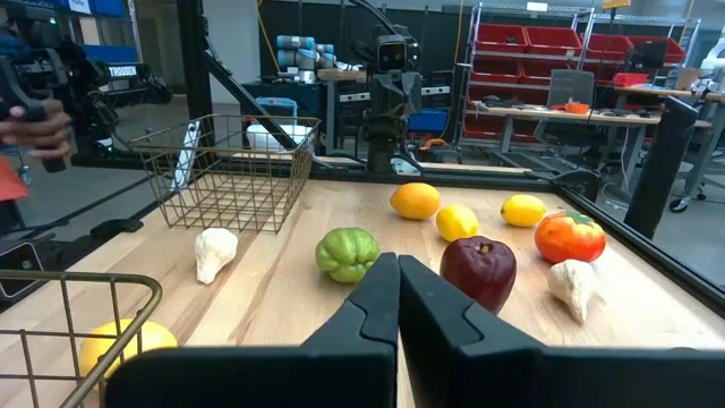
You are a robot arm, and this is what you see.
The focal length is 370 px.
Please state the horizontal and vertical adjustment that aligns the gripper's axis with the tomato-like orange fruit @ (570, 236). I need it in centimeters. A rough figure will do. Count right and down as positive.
24, 14
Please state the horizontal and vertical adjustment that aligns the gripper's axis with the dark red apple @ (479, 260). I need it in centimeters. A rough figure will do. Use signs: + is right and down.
9, 11
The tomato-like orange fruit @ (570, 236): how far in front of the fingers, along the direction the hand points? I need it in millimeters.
314
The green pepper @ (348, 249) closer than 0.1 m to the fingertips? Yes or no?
no
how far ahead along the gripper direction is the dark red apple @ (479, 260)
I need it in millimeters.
197
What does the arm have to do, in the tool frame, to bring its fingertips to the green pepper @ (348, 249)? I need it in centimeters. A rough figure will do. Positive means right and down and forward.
-3, 12, 25
